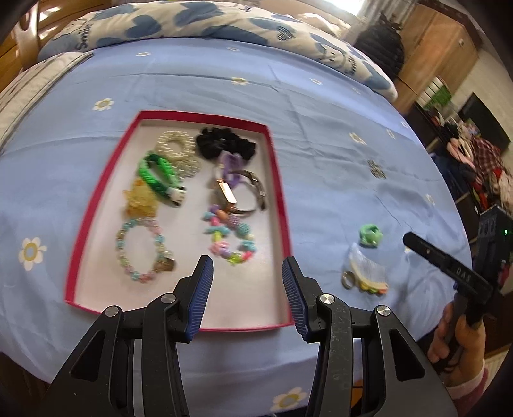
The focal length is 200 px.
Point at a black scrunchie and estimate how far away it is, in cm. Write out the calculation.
Location: (216, 141)
Edge pixels: (195, 143), (255, 145)
Apparent size = sqrt((255 - 195)**2 + (145 - 143)**2) = 60 px
Physical size ~ 8.6 cm
Distance from the camera = focal length * physical size / apparent size = 200 * 8.6 / 60 = 28.7 cm
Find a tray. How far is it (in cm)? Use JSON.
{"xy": [246, 299], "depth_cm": 18.3}
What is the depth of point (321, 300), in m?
0.075
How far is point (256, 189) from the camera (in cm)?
25.9
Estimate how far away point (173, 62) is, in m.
0.407
